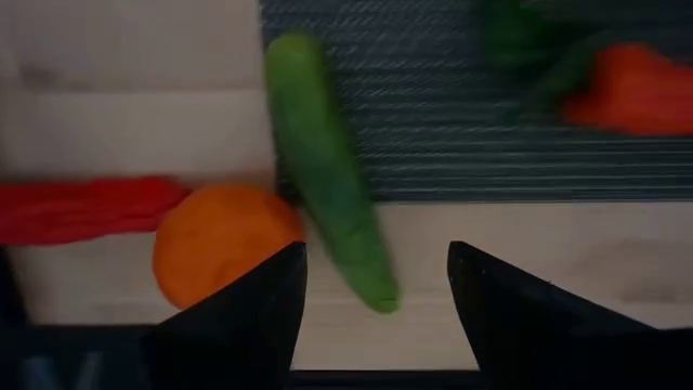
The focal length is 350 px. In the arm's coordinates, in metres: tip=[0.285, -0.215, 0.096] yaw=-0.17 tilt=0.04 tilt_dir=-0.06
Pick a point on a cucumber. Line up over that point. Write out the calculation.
Cucumber: at (324, 172)
Going straight down, the gripper lands at: (362, 184)
Error right in the image ≈ -0.021 m
Error up in the image ≈ 0.008 m
Image right, in the arm's axes = (cos(yaw), sin(yaw)) = (cos(-0.17), sin(-0.17)) = (0.986, -0.169)
Image up, in the arm's axes = (-sin(yaw), cos(yaw)) = (0.169, 0.986)
Move = error right × image right + error up × image up = -0.021 × (0.986, -0.169) + 0.008 × (0.169, 0.986) = (-0.019, 0.011) m
New position = tip + move = (0.285, -0.215) + (-0.019, 0.011) = (0.266, -0.204) m
Length of the move = √((-0.019)² + 0.011²) = 0.022 m
Lined up before moving (within 0.02 m)? 0.022 ≥ 0.02, so no
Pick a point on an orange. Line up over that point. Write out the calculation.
Orange: at (217, 238)
Going straight down, the gripper lands at: (362, 184)
Error right in the image ≈ -0.071 m
Error up in the image ≈ -0.018 m
Image right, in the arm's axes = (cos(yaw), sin(yaw)) = (cos(-0.17), sin(-0.17)) = (0.986, -0.169)
Image up, in the arm's axes = (-sin(yaw), cos(yaw)) = (0.169, 0.986)
Move = error right × image right + error up × image up = -0.071 × (0.986, -0.169) + (-0.018) × (0.169, 0.986) = (-0.073, -0.006) m
New position = tip + move = (0.285, -0.215) + (-0.073, -0.006) = (0.212, -0.221) m
Length of the move = √((-0.073)² + (-0.006)²) = 0.073 m
Lined up before moving (within 0.02 m)? 0.073 ≥ 0.02, so no
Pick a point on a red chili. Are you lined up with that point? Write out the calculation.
Red chili: at (75, 206)
Going straight down, the gripper lands at: (362, 184)
Error right in the image ≈ -0.156 m
Error up in the image ≈ -0.011 m
Image right, in the arm's axes = (cos(yaw), sin(yaw)) = (cos(-0.17), sin(-0.17)) = (0.986, -0.169)
Image up, in the arm's axes = (-sin(yaw), cos(yaw)) = (0.169, 0.986)
Move = error right × image right + error up × image up = -0.156 × (0.986, -0.169) + (-0.011) × (0.169, 0.986) = (-0.156, 0.016) m
New position = tip + move = (0.285, -0.215) + (-0.156, 0.016) = (0.129, -0.199) m
Length of the move = √((-0.156)² + 0.016²) = 0.157 m
Lined up (within 0.02 m)? 0.157 ≥ 0.02, so no
